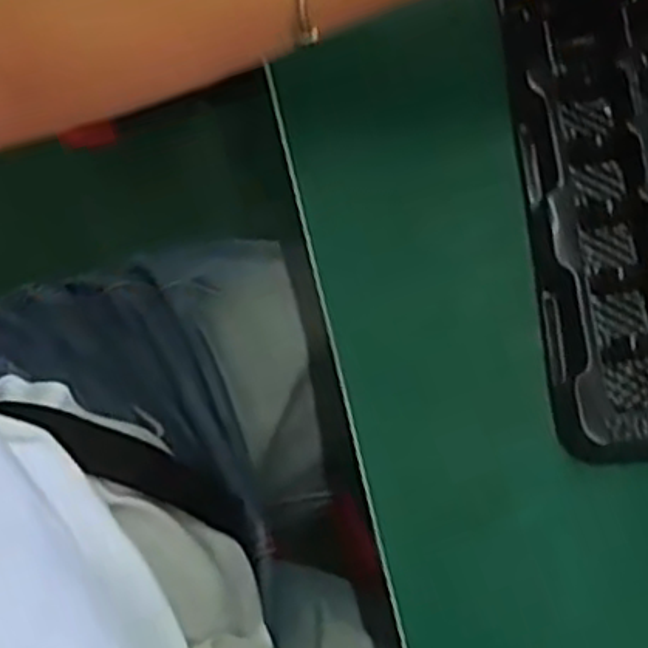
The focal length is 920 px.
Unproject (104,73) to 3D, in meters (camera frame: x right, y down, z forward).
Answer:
(-0.087, -0.101, 0.397)

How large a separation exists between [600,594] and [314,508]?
25.9 cm

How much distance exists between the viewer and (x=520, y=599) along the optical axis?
42.1 centimetres

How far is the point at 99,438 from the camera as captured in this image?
45.0cm

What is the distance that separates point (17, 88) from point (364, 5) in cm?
14.4

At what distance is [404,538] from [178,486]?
0.119 meters

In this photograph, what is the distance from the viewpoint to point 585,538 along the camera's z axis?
0.420 meters

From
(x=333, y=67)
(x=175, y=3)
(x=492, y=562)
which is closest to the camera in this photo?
(x=175, y=3)

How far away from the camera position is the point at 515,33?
44.9 centimetres

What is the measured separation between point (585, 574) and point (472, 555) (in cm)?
5.4

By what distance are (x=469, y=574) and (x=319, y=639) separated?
0.156 meters

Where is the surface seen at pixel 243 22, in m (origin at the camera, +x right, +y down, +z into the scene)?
(-0.031, -0.123, 0.392)

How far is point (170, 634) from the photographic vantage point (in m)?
0.437

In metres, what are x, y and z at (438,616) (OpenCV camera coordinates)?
(0.054, 0.138, 0.427)

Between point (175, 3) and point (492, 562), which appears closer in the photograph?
point (175, 3)

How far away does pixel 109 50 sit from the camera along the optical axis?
1.294 feet

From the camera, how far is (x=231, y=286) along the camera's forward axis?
0.602 m

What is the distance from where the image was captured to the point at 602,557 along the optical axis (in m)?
0.416

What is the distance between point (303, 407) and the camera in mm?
602

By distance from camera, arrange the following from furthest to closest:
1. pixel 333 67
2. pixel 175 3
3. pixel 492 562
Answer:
pixel 333 67 → pixel 492 562 → pixel 175 3
